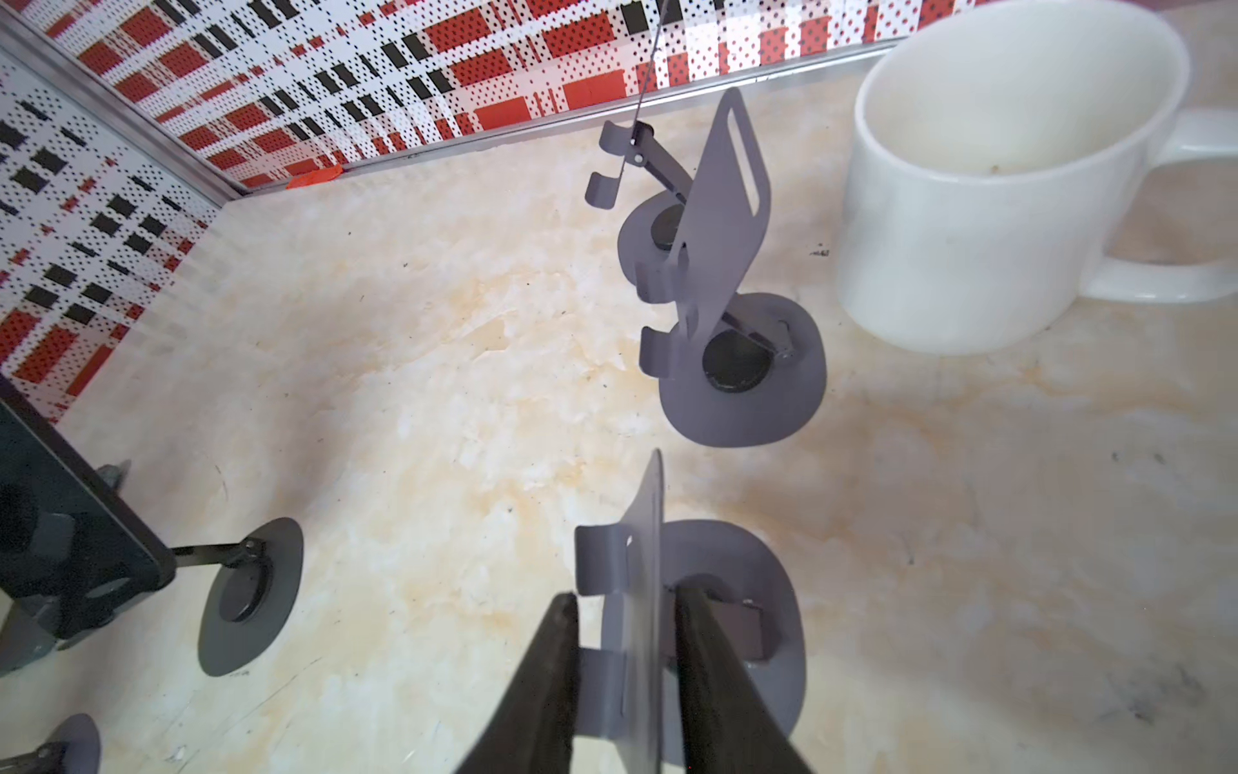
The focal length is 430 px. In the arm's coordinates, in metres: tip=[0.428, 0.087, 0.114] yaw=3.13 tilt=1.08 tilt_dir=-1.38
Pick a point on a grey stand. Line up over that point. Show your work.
Grey stand: at (737, 364)
Going straight down, the gripper lands at: (709, 650)
Offset right in the picture ≈ 0.030 m
Offset up in the picture ≈ 0.116 m
Picture right, in the arm's axes = (cos(yaw), sin(yaw)) = (cos(3.13), sin(3.13)) = (-1.000, 0.012)
Picture up, in the arm's axes = (-sin(yaw), cos(yaw)) = (-0.012, -1.000)
Move = offset right × picture right + offset up × picture up = 0.030 × (-1.000, 0.012) + 0.116 × (-0.012, -1.000) = (-0.031, -0.116) m
Goal = tip + move = (0.428, 0.087) + (-0.031, -0.116) = (0.397, -0.029) m
Distance to move = √((-0.031)² + (-0.116)²) = 0.120 m
Lined up before moving (within 0.02 m)? 0.120 ≥ 0.02, so no
